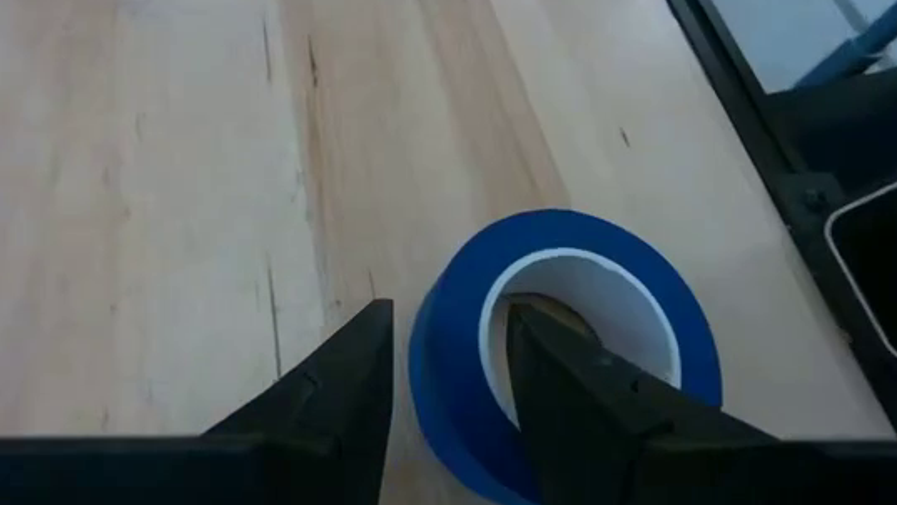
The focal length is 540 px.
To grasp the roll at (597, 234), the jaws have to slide right.
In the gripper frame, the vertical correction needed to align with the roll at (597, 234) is 14 mm up.
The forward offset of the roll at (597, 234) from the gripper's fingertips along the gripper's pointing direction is 14 mm.
